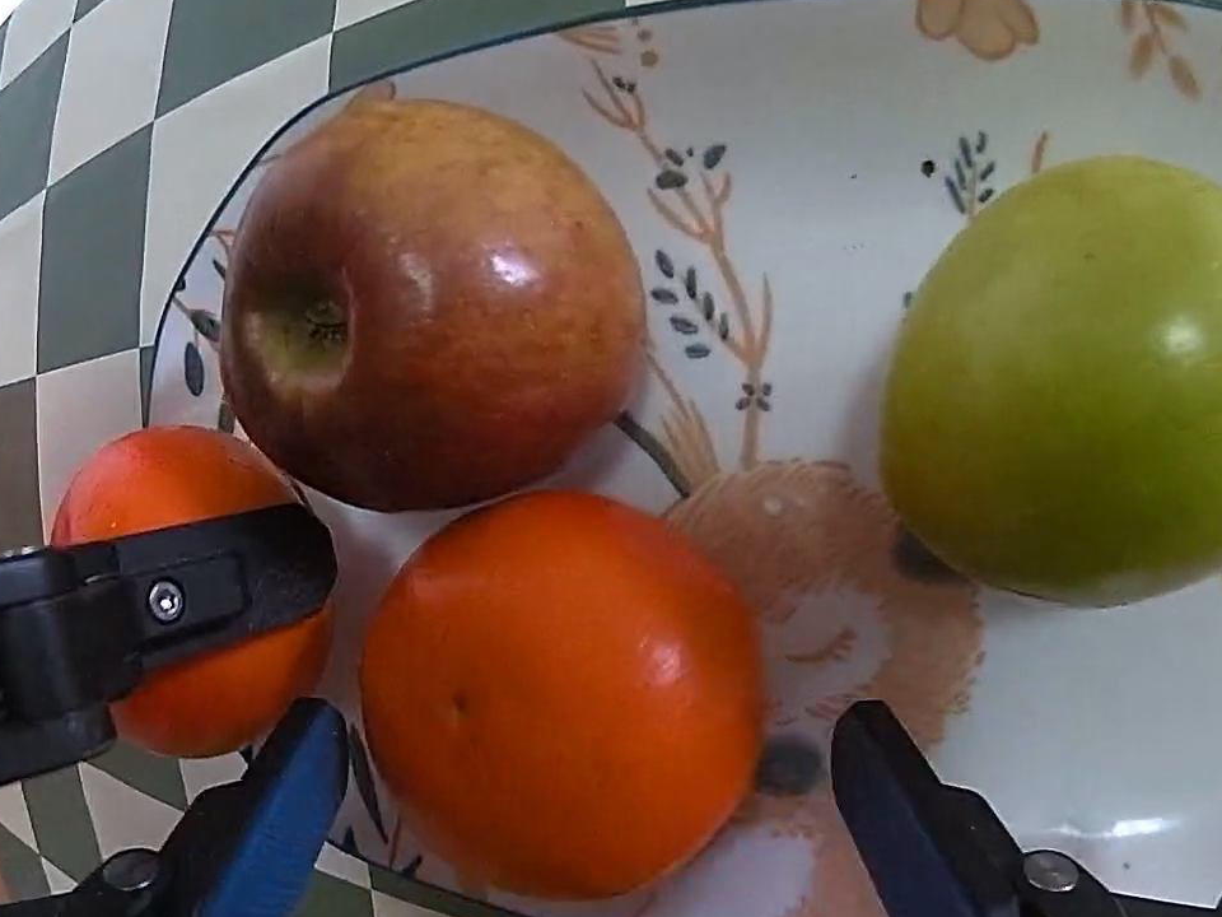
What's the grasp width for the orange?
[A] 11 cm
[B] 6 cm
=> B
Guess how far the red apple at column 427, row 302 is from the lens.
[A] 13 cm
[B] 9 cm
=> B
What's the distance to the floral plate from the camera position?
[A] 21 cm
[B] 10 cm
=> B
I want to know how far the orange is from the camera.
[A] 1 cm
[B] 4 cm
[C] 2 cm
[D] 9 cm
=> D
